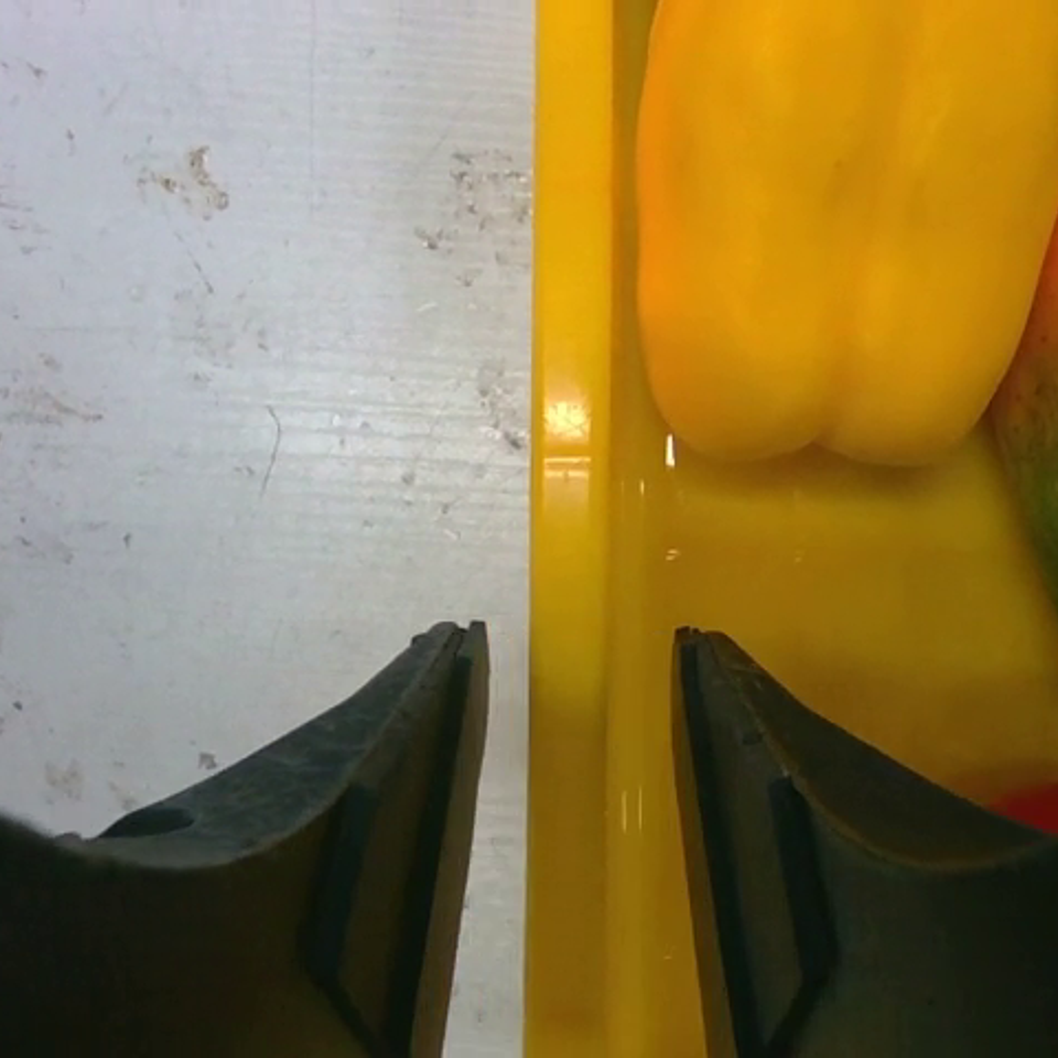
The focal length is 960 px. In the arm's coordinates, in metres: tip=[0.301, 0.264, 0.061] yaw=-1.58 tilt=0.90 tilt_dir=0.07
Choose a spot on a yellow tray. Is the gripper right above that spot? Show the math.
Yellow tray: at (571, 331)
Going straight down, the gripper lands at: (575, 644)
Offset right in the image ~ 0.001 m
Offset up in the image ~ 0.047 m
Image right, in the arm's axes = (cos(yaw), sin(yaw)) = (cos(-1.58), sin(-1.58)) = (-0.009, -1.000)
Image up, in the arm's axes = (-sin(yaw), cos(yaw)) = (1.000, -0.009)
Move = offset right * image right + offset up * image up = 0.001 * (-0.009, -1.000) + 0.047 * (1.000, -0.009) = (0.047, -0.001) m
New position = tip + move = (0.301, 0.264) + (0.047, -0.001) = (0.348, 0.263) m
Distance to move = sqrt(0.047**2 + (-0.001)**2) = 0.047 m
Lined up (within 0.02 m)? 0.047 >= 0.02, so no
